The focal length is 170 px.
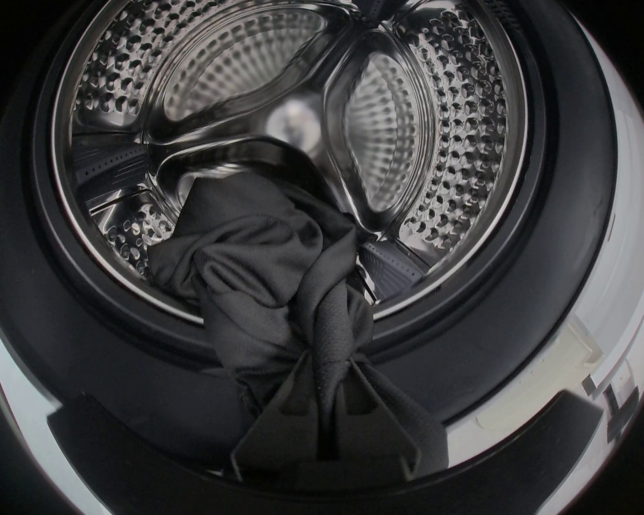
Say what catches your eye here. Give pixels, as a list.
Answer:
- black cloth garment [269, 269]

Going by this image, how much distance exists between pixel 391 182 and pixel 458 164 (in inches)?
4.92

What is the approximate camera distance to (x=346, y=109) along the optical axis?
0.675 ft

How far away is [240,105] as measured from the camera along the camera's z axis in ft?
0.56

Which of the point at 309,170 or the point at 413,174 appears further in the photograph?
the point at 413,174

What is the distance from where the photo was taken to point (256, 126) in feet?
0.61

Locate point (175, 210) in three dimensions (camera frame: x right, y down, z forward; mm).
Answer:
(-248, -79, 236)

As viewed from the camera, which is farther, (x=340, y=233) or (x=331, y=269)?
(x=340, y=233)

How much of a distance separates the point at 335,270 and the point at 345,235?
0.03 metres

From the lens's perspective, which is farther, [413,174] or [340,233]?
[413,174]

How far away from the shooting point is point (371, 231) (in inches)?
12.98

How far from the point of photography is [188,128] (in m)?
0.18

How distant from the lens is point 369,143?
257 mm

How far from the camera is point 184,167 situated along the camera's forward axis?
0.21 meters

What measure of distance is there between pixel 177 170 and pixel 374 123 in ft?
1.09

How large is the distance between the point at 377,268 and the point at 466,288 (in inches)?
6.40

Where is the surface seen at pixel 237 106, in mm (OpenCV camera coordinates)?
(-111, -201, 173)

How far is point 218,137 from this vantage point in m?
0.19
